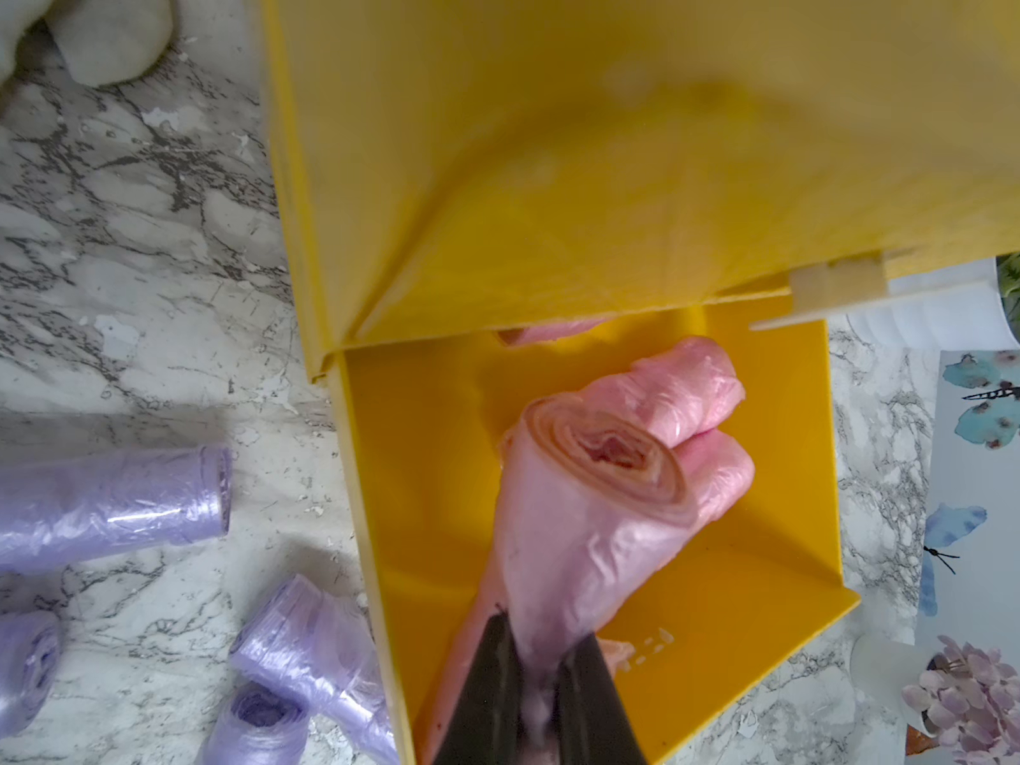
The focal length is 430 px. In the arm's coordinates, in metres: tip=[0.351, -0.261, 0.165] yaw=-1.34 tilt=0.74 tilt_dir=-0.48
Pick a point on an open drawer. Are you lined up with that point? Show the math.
Open drawer: pixel (752, 563)
Spot straight below the gripper: (382, 510)
Error right in the image ≈ 0.140 m
Error up in the image ≈ -0.017 m
Image right, in the arm's axes = (cos(yaw), sin(yaw)) = (cos(-1.34), sin(-1.34)) = (0.229, -0.973)
Image up, in the arm's axes = (-sin(yaw), cos(yaw)) = (0.973, 0.229)
Move = error right × image right + error up × image up = 0.140 × (0.229, -0.973) + (-0.017) × (0.973, 0.229) = (0.016, -0.140) m
New position = tip + move = (0.351, -0.261) + (0.016, -0.140) = (0.367, -0.401) m
Length of the move = √(0.016² + (-0.140)²) = 0.141 m
Lined up (within 0.02 m)? 0.141 ≥ 0.02, so no
